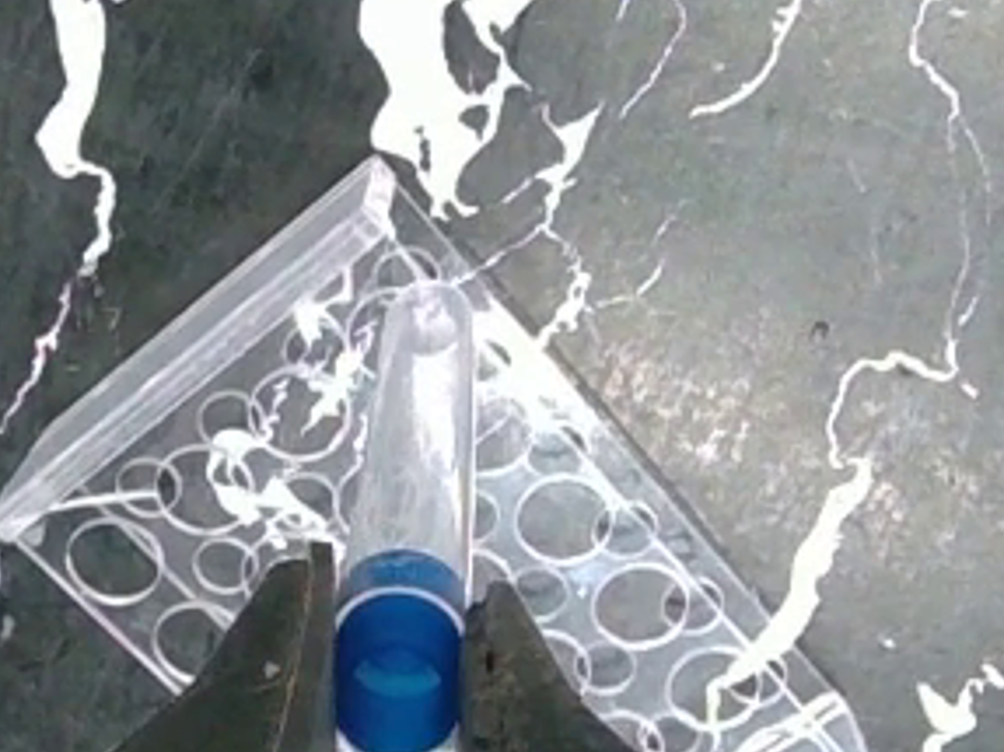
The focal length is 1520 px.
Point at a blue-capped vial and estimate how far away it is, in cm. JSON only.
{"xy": [404, 585], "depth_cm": 13.2}
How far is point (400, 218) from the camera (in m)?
0.240
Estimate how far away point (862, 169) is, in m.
0.236
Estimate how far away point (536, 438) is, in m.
0.253
